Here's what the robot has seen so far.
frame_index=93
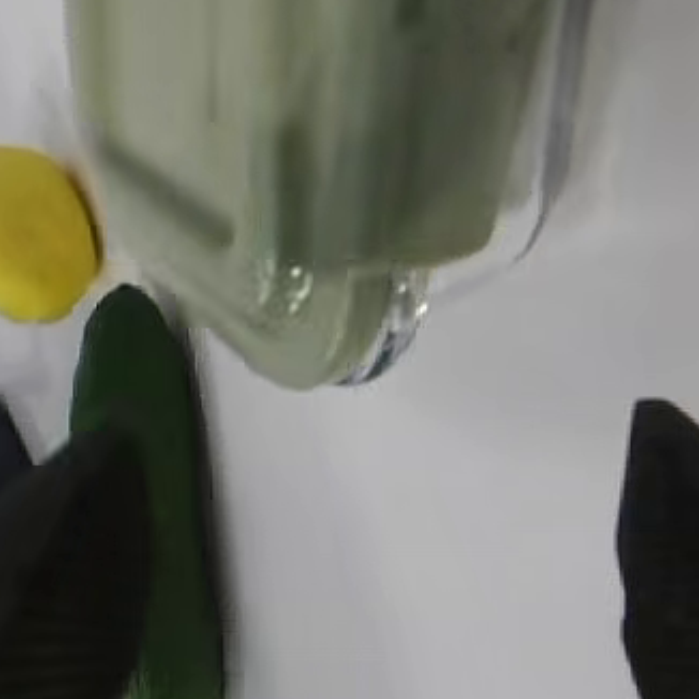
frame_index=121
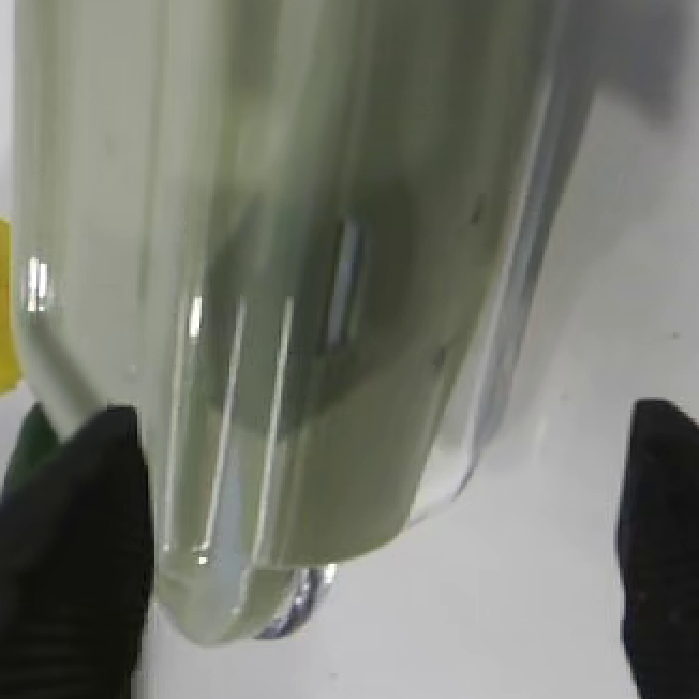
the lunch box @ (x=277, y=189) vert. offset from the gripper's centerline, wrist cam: Up by 3 centimeters.
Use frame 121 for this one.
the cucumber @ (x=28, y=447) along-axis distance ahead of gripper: 17 centimeters.
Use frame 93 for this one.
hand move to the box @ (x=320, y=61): Left by 1 centimeter, up by 4 centimeters, forward by 3 centimeters.
